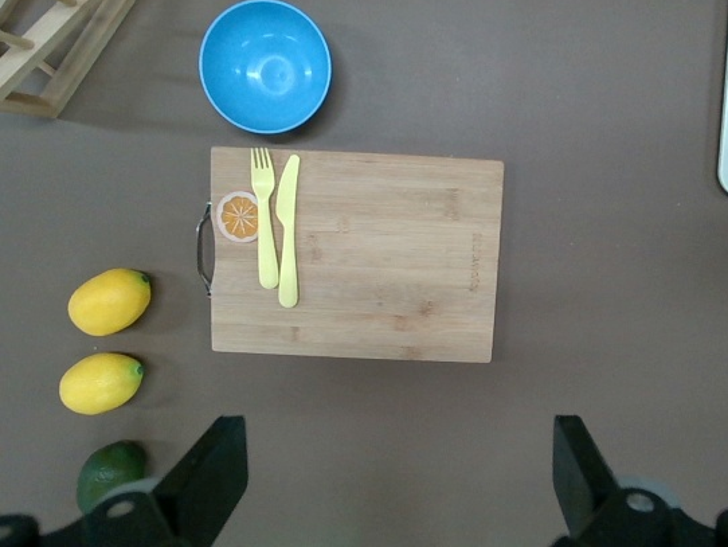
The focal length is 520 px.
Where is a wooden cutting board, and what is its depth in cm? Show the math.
Position in the image: (398, 231)
Endpoints: (215, 248), (497, 262)
Size in pixels = sqrt((497 - 215)^2 + (262 - 248)^2) = 282 px
True size: about 32.3 cm
Depth = focal length * true size / size in pixels = 520 * 32.3 / 282 = 59.6 cm
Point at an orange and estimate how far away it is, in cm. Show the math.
Position in the image: (237, 210)
Endpoints: (236, 191), (236, 241)
Size in pixels = 241 - 191 = 50 px
True size: about 5.6 cm
Depth = focal length * true size / size in pixels = 520 * 5.6 / 50 = 58.2 cm
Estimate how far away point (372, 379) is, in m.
0.626
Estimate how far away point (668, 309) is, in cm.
62.6
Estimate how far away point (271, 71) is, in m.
0.573
